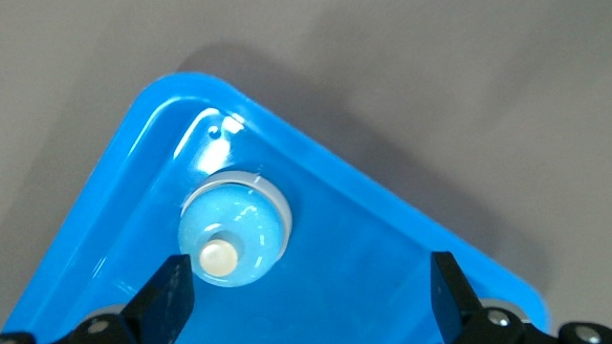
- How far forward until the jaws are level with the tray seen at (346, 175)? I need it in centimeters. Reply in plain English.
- To be level with the tray seen at (346, 175), the gripper must still advance 4.5 centimeters.
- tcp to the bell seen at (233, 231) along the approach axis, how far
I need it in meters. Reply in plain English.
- In the pointing direction, the distance still to close between the jaws and the bell seen at (233, 231) is 0.047 meters.
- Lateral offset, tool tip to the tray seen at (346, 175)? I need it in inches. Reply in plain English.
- Measured left/right from the fingertips, the tray seen at (346, 175) sits 0.6 inches right.
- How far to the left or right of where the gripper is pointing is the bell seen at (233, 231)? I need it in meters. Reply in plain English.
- The left/right gap between the gripper fingers and the bell seen at (233, 231) measures 0.043 meters left.
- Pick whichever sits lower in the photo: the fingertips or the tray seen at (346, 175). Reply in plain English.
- The fingertips are lower in the photo.
